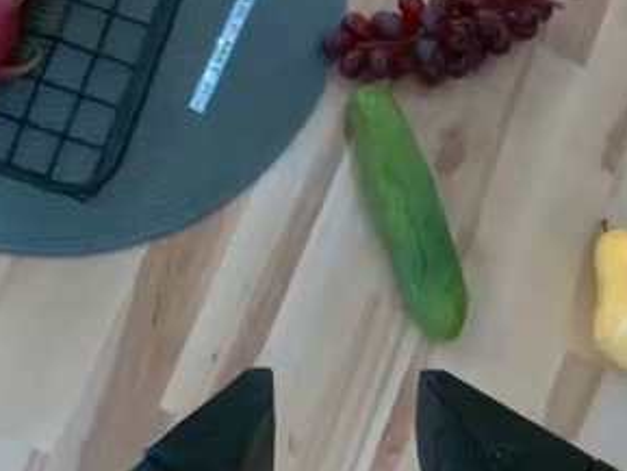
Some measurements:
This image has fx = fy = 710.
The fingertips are 31.5 centimetres off the table.
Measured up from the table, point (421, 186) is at 3.4 centimetres.
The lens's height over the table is 42.4 centimetres.
